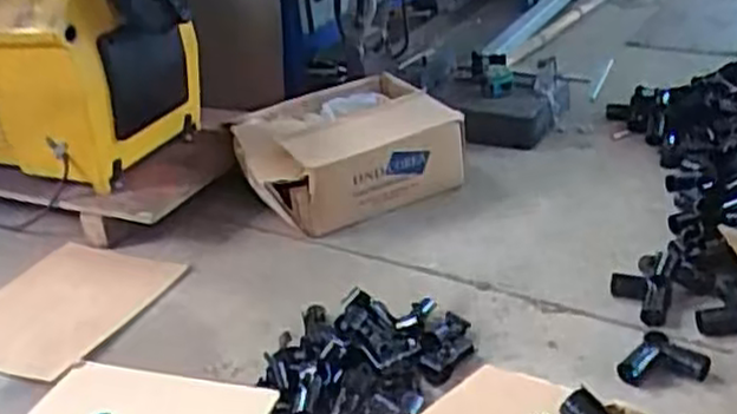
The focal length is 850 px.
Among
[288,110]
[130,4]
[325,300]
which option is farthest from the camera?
[288,110]

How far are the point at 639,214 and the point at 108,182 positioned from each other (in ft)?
2.974

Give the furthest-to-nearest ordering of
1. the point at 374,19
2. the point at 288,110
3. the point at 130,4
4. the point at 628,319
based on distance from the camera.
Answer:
the point at 374,19 > the point at 288,110 > the point at 130,4 > the point at 628,319

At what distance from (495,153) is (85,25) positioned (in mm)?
793

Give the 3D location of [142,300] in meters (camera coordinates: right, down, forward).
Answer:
(-0.356, 0.147, 1.359)

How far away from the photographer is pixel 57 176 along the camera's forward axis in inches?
60.81

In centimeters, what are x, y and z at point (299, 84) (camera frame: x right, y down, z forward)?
(-17.4, -31.0, 214.3)

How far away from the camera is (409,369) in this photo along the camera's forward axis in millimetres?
1056

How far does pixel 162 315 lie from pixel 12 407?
26.0cm

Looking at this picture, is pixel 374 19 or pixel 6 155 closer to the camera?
pixel 6 155

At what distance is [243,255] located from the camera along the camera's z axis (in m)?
1.374

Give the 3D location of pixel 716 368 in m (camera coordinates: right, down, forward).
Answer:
(0.418, 0.194, 1.031)

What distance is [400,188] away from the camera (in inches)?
57.37

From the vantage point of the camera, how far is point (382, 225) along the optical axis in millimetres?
1444

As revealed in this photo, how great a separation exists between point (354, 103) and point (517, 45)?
81.6 cm

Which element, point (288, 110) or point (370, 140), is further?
point (288, 110)

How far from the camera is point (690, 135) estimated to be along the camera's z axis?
153.0 centimetres

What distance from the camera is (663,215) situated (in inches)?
52.17

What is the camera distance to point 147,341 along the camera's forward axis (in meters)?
1.305

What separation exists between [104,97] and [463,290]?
2.225ft

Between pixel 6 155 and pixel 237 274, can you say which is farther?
pixel 6 155

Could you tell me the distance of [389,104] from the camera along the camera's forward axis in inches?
60.71

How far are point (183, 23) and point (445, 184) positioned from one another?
544 mm
